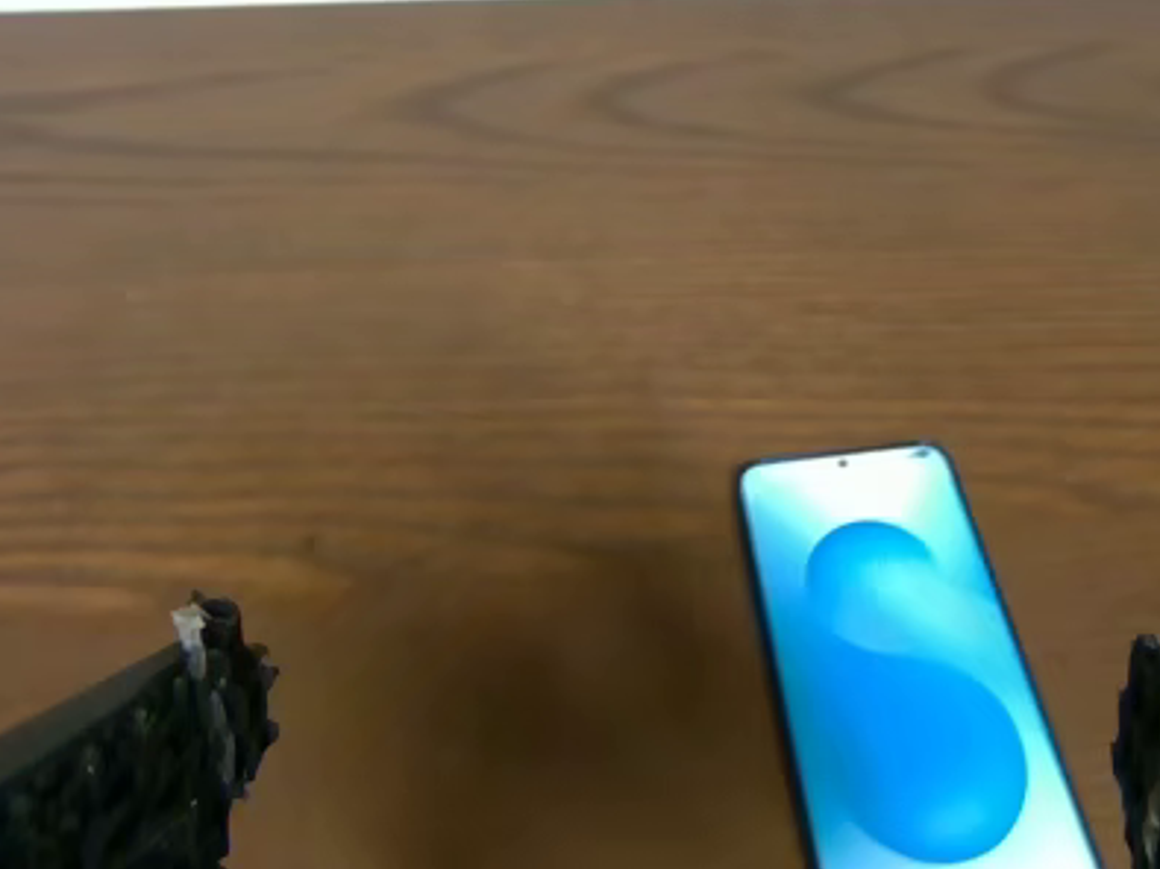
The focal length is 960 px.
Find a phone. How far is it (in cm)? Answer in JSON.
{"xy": [935, 794], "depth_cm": 25.6}
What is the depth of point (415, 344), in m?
0.360
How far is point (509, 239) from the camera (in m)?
0.400
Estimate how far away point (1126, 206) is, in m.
0.433
